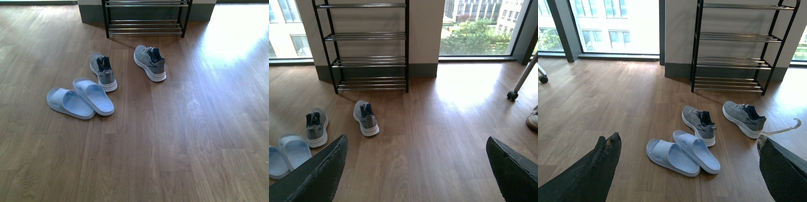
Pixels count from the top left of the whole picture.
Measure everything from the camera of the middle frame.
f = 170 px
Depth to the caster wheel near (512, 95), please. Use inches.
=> About 41.2 in.
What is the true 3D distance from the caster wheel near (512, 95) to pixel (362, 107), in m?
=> About 0.916 m.
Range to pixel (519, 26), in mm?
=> About 1526 mm.
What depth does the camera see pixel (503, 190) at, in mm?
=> About 84 mm.
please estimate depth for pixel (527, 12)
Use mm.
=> About 1464 mm.
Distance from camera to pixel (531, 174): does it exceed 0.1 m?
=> Nope.
